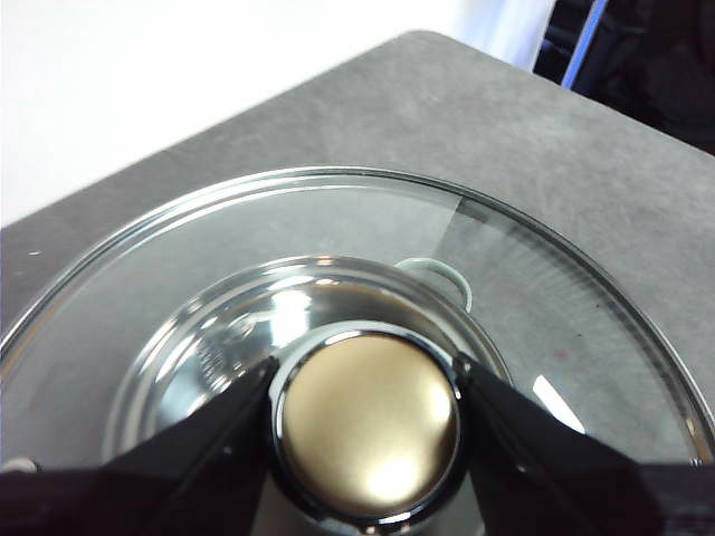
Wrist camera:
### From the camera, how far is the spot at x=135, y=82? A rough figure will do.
about 0.58 m

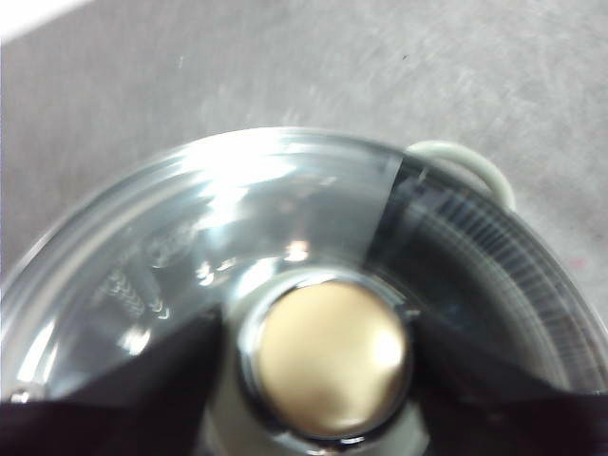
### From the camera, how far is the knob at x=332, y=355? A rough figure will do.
about 0.11 m

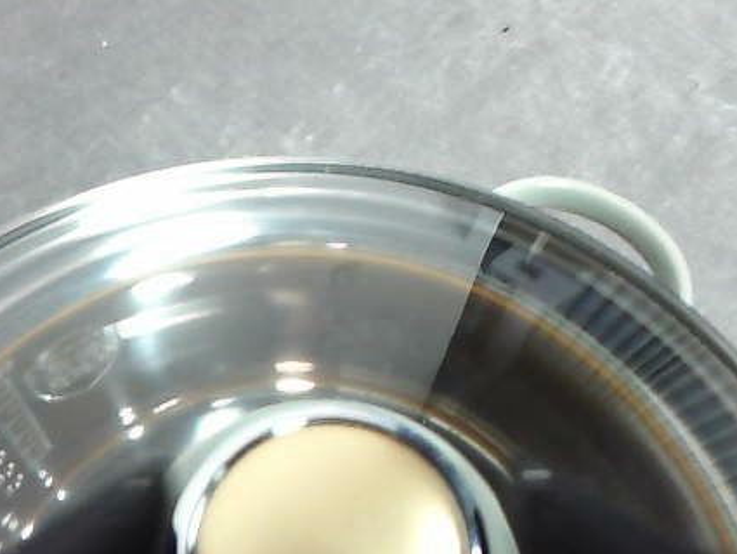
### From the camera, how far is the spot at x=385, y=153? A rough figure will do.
about 0.41 m

